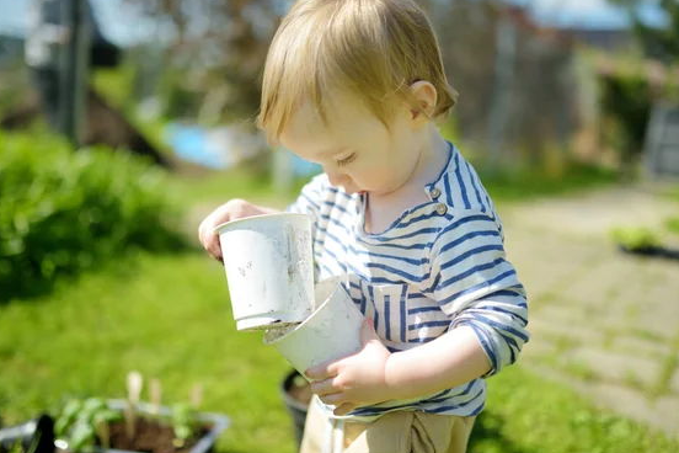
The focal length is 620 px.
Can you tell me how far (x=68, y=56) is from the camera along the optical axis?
552 cm

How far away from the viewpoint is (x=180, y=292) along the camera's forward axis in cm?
385

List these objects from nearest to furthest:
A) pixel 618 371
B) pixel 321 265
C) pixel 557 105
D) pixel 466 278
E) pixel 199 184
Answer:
pixel 466 278
pixel 321 265
pixel 618 371
pixel 199 184
pixel 557 105

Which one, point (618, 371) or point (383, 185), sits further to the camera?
point (618, 371)

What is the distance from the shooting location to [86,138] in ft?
27.7

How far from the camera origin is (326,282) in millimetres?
1388

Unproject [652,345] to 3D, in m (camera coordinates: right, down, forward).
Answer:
(1.63, 0.62, 3.25)

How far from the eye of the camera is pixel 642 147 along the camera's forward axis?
13271 millimetres

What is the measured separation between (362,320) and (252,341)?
2.01 m

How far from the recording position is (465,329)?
45.8 inches

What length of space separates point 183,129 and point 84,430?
9.65m

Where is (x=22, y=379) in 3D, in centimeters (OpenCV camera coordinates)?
(-137, 66, 270)

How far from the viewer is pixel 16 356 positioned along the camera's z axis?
9.75 feet

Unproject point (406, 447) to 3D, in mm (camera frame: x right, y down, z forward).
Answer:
(146, 480, 1361)

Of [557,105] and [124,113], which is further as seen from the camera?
[557,105]

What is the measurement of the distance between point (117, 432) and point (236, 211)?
1059 millimetres

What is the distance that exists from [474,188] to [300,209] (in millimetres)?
516

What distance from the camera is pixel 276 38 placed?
1.30 metres

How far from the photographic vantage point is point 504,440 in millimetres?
2253

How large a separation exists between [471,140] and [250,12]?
383 centimetres

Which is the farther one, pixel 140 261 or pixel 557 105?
pixel 557 105

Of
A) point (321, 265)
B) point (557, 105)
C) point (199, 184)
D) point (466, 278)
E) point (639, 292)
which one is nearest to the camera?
point (466, 278)

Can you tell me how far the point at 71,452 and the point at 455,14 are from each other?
8.14 m
